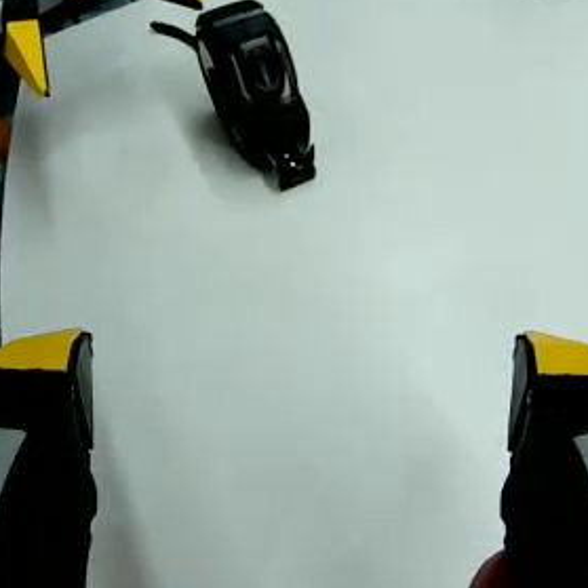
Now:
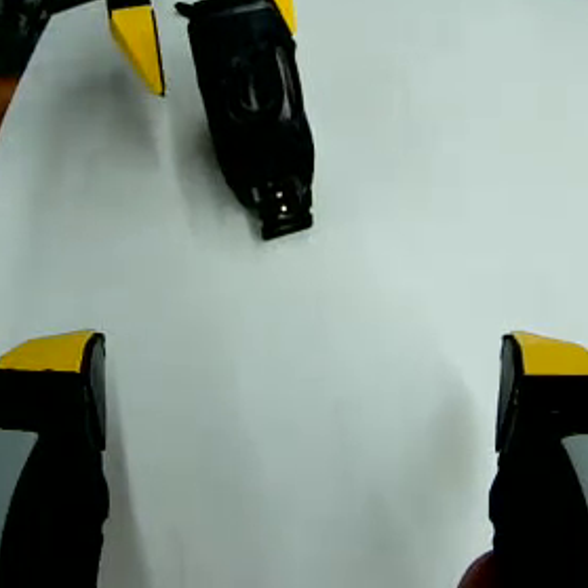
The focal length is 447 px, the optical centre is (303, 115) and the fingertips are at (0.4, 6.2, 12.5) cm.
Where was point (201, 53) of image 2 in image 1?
[216, 50]
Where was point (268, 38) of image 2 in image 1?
[267, 35]
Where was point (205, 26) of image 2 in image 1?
[211, 32]
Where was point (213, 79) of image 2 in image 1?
[229, 68]
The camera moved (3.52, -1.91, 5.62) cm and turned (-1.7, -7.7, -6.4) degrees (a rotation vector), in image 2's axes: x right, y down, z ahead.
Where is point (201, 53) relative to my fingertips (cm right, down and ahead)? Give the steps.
Match in image 1: (216, 50)
Lens distortion: small
Corrected for the turn = (216, 50) rotated by (1.7, 7.7, 6.4) degrees = (285, 32)
Shift in x = 285 − 201 = 84 px
Pixels from centre = 285 − 303 = -18 px
Depth = (focal length × move right − pixels from centre × move ahead) ÷ shift = (447 × 3.52 − (-18) × 5.62) ÷ 84 = (1573.44 − (-101.16)) ÷ 84 = 1674.6 ÷ 84 = 19.9 cm
Right of the camera ≈ -4.7 cm
Down from the camera ≈ -2.8 cm
From the fingertips = (right, down, depth) − fingertips = (-4.7, -2.8, 19.9) − (0.4, 6.2, 12.5) = (-5.1, -9.0, 7.4) cm
Between the fingers? no
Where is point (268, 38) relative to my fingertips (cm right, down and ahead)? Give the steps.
Match in image 1: (267, 35)
Lens distortion: small
Corrected for the turn = (267, 35) rotated by (1.7, 7.7, 6.4) degrees = (337, 21)
Shift in x = 337 − 268 = 69 px
Pixels from centre = 337 − 303 = 34 px
Depth = (focal length × move right − pixels from centre × move ahead) ÷ shift = (447 × 3.52 − 34 × 5.62) ÷ 69 = (1573.44 − 191.08) ÷ 69 = 1382.36 ÷ 69 = 20.0 cm
Right of the camera = (x − centre x) × depth ÷ focal length = (268 − 303) × 20.0 ÷ 447 = -1.6 cm
Down from the camera = (y − centre y) × depth ÷ focal length = (38 − 115) × 20.0 ÷ 447 = -3.4 cm
From the fingertips = (right, down, depth) − fingertips = (-1.6, -3.4, 20.0) − (0.4, 6.2, 12.5) = (-2.0, -9.6, 7.5) cm
Between the fingers? no
